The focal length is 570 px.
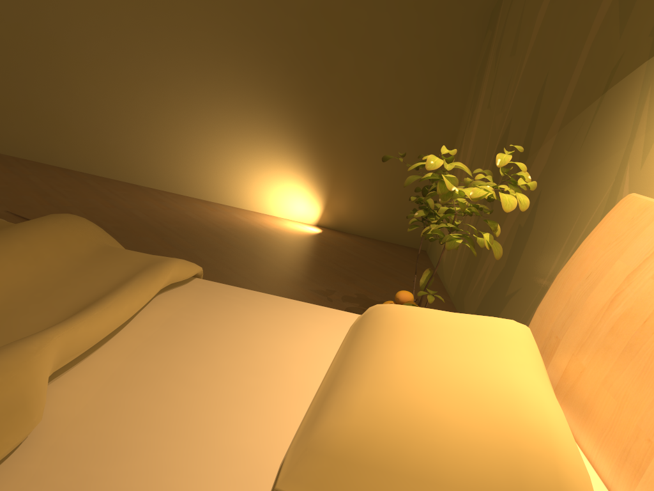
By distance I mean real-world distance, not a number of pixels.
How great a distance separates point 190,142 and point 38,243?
3.10 m

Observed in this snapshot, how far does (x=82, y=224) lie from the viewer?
159 cm

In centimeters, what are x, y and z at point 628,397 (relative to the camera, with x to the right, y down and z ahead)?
(58, 29, 109)

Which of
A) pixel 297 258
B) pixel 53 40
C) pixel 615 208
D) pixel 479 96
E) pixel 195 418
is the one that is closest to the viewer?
pixel 195 418

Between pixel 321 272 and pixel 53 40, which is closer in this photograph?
pixel 321 272

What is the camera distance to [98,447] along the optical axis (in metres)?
0.84

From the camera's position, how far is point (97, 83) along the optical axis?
4262 millimetres

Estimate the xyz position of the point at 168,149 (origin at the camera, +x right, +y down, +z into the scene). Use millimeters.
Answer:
(-1222, -740, 4362)

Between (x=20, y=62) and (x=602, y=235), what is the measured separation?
4310mm

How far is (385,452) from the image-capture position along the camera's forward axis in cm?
82

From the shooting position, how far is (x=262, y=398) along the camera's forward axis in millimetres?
1076

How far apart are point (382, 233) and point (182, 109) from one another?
5.88 feet

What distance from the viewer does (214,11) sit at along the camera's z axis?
4.11 meters

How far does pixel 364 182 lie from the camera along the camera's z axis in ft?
14.3

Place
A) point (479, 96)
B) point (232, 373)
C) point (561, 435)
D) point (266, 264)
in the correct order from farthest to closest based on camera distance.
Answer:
point (479, 96)
point (266, 264)
point (232, 373)
point (561, 435)

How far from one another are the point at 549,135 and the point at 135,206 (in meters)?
2.63

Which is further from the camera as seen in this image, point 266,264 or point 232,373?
point 266,264

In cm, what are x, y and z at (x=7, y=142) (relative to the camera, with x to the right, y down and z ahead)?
(-248, -80, 440)

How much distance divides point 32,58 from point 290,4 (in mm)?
1981

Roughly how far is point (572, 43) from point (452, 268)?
5.00ft

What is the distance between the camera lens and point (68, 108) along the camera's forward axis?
4.31 metres

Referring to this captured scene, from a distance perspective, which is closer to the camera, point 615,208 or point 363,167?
point 615,208

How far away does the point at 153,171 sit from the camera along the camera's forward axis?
4.41 meters
